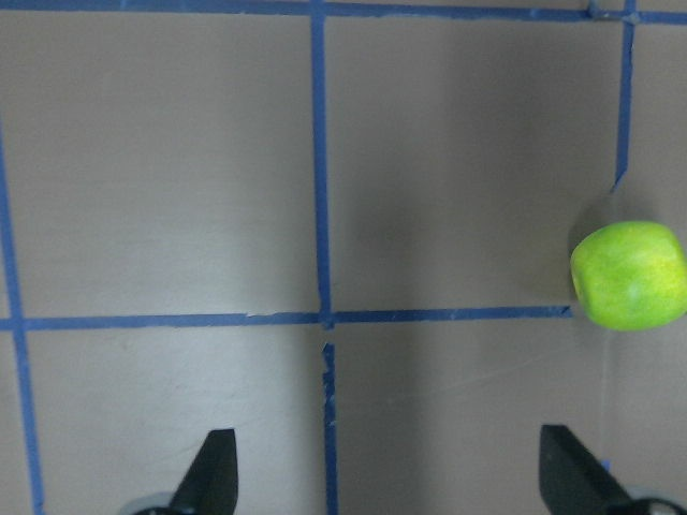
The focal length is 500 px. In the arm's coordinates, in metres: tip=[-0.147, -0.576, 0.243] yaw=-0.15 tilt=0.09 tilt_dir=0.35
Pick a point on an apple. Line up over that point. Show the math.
Apple: at (628, 267)
Spot straight below the gripper: (342, 309)
Gap right in the picture ≈ 0.212 m
Gap up in the picture ≈ 0.031 m
Picture right, in the arm's axes = (cos(yaw), sin(yaw)) = (cos(-0.15), sin(-0.15)) = (0.989, -0.149)
Picture up, in the arm's axes = (-sin(yaw), cos(yaw)) = (0.149, 0.989)
Move = gap right × picture right + gap up × picture up = 0.212 × (0.989, -0.149) + 0.031 × (0.149, 0.989) = (0.214, -0.001) m
Target = tip + move = (-0.147, -0.576) + (0.214, -0.001) = (0.067, -0.577) m
Length of the move = √(0.214² + (-0.001)²) = 0.214 m
Lined up already (within 0.02 m)? 0.214 ≥ 0.02, so no
